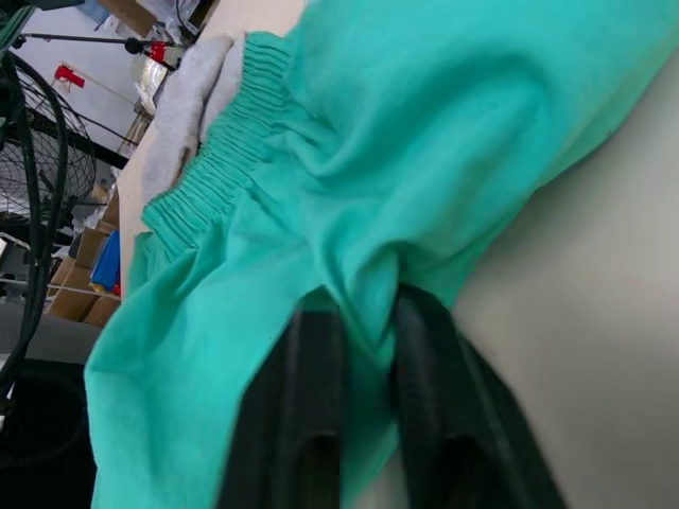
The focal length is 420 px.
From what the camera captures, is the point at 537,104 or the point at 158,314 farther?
the point at 158,314

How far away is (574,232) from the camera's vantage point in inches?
3.48

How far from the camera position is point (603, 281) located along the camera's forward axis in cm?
8.4

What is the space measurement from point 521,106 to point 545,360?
0.170 ft

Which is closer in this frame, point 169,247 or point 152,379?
point 152,379

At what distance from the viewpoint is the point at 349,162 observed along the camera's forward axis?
0.337 ft

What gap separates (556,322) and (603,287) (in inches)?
0.45

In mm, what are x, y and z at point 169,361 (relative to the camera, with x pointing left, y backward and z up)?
(54, -129, -34)

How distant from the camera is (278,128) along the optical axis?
16.0 centimetres

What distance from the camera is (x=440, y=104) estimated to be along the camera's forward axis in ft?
0.280

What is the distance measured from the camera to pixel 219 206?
0.171 m

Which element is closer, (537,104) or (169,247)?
(537,104)

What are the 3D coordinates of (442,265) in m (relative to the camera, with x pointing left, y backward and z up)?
(-0.022, -0.089, -0.003)

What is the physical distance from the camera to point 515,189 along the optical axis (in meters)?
0.078

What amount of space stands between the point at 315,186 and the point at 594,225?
70 millimetres

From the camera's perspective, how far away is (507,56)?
0.252 ft

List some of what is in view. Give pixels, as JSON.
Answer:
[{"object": "grey sock", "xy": [186, 101]}]

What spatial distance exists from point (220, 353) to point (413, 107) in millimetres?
81
